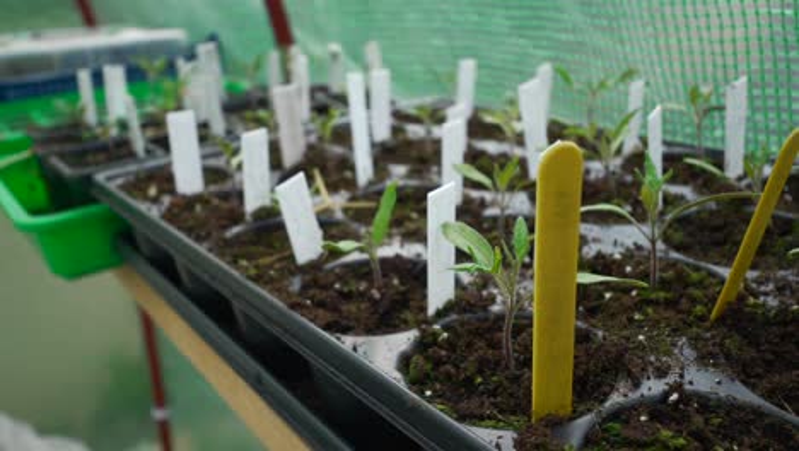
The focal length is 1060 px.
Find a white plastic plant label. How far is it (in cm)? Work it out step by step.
Position in the image: (439, 248)
Edges: (432, 315), (441, 187)
Apparent size = sqrt((441 - 432)^2 + (315 - 187)^2) = 128 px
True size ≈ 5.5 cm
Distance from the camera = focal length * true size / apparent size = 1060 * 5.5 / 128 = 45.5 cm
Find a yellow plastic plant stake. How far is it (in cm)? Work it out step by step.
Position in the image: (557, 279)
Edges: (550, 412), (560, 142)
Apparent size = sqrt((560 - 550)^2 + (412 - 142)^2) = 270 px
True size ≈ 9.1 cm
Distance from the camera = focal length * true size / apparent size = 1060 * 9.1 / 270 = 35.7 cm
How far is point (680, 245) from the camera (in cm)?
53.4
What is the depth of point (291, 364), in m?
0.506
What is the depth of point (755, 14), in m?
0.560
